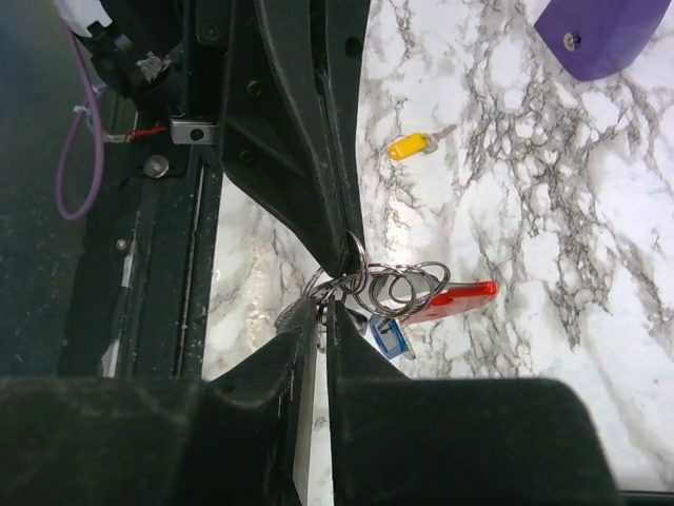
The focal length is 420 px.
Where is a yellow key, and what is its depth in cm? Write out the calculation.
Position in the image: (415, 142)
Opposite edges: (389, 154), (427, 138)
Apparent span = √((427 - 389)² + (154 - 138)²) = 41 px
Physical span ≈ 5.0 cm
Distance = focal length × physical span / apparent span = 420 × 5.0 / 41 = 51.2 cm
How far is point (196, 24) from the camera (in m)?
0.148
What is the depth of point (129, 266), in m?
0.457
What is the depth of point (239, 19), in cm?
14.6
